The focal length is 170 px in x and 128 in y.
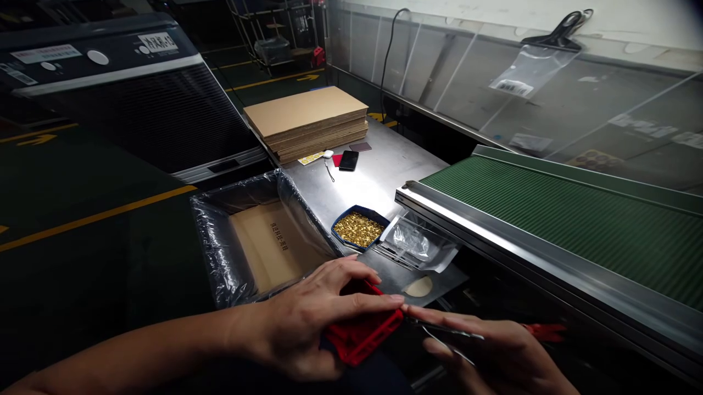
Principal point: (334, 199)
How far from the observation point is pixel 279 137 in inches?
28.00

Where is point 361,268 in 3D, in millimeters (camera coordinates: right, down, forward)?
(30, 102, 192)

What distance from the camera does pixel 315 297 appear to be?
0.549ft

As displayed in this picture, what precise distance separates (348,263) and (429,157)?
854 millimetres

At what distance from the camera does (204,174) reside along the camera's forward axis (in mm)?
1160

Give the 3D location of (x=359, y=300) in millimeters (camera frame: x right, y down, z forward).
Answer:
(24, 127, 163)

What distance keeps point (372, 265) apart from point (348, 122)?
2.615ft

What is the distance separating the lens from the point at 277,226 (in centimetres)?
78.6

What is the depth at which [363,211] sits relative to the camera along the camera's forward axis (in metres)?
0.61

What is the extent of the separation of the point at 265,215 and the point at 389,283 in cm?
62.7

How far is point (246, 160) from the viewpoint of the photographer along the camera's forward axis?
119.5cm

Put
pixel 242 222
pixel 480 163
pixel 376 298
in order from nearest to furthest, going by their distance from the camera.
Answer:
pixel 376 298 → pixel 480 163 → pixel 242 222

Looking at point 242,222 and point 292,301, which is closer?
point 292,301

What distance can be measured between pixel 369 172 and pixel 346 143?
0.26 m

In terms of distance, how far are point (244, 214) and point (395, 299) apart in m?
0.83

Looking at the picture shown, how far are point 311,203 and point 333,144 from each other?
1.351ft

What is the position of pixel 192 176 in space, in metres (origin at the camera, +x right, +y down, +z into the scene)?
(-0.926, -0.202, 1.128)

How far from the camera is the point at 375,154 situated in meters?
0.85

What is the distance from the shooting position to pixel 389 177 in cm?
78.5

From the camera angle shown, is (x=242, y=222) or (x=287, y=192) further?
(x=242, y=222)

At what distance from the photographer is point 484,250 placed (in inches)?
15.46

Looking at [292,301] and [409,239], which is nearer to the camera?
[292,301]

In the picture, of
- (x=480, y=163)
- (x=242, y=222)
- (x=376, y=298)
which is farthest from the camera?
(x=242, y=222)
